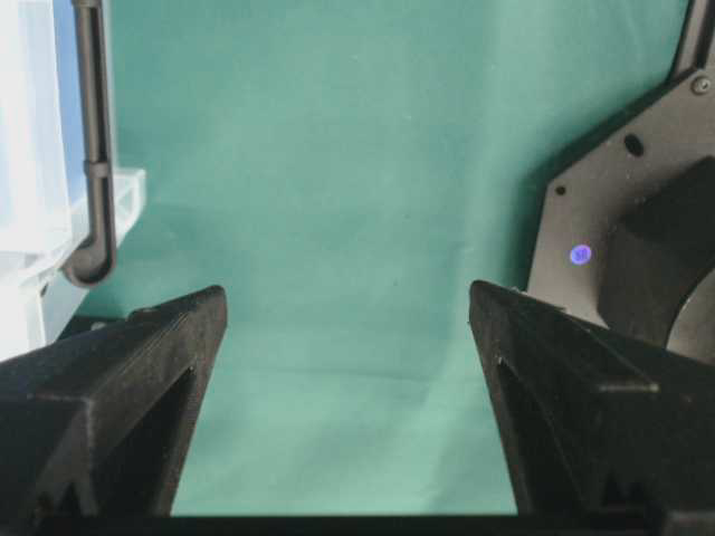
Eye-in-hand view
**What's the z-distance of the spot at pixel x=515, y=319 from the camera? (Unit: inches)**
About 4.9 in.

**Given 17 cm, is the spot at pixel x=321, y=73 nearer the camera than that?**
Nope.

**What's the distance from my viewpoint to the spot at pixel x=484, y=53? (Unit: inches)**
Estimated at 13.8 in.

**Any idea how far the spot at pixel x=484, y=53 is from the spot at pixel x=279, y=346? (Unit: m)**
Roughly 0.195 m.

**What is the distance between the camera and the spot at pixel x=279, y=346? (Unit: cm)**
Depth: 42.0 cm.

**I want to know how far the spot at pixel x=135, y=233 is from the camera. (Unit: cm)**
The camera is 38.8 cm from the spot at pixel x=135, y=233.

